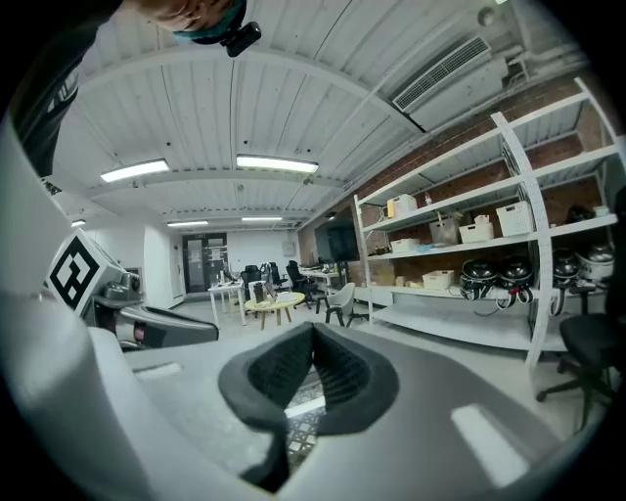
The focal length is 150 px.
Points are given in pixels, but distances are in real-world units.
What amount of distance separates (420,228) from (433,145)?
123.1 centimetres

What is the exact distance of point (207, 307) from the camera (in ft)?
12.393

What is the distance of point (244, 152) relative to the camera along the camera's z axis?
200.2cm

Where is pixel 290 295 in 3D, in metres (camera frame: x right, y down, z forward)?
(-0.233, 0.480, 1.551)

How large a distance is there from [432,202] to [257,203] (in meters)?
4.123

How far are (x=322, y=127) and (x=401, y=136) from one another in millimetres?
1350

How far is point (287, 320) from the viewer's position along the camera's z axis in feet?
8.929

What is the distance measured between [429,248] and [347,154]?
2.148 meters

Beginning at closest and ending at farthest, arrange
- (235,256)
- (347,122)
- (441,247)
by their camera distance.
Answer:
(441,247), (347,122), (235,256)

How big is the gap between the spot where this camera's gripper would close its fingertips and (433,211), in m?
1.876

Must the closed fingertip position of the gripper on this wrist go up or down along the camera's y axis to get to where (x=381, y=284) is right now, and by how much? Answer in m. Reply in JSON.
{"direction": "down", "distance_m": 0.408}

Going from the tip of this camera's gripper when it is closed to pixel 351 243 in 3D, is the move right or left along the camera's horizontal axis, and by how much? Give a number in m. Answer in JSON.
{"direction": "right", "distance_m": 0.516}

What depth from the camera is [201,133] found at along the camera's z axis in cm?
141.3

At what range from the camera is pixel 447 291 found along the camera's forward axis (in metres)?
1.093

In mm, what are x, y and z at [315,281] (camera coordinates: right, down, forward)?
(96, 1012, 4813)

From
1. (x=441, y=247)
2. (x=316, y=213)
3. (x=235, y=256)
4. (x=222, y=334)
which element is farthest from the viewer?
(x=235, y=256)

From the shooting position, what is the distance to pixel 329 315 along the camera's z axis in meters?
1.225

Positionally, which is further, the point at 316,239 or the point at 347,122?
the point at 316,239

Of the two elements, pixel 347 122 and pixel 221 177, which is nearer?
pixel 347 122

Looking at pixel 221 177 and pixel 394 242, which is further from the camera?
pixel 221 177

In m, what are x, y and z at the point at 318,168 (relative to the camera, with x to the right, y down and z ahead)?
(0.119, -1.673, 2.778)

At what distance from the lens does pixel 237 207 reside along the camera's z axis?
414.2 centimetres

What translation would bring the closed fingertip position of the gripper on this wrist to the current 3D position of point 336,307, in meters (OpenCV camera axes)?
(0.224, 0.453, 1.144)

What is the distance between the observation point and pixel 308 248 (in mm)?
5576

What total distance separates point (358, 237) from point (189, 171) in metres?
3.612

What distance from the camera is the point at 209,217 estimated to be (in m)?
3.930

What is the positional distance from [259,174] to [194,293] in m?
5.421
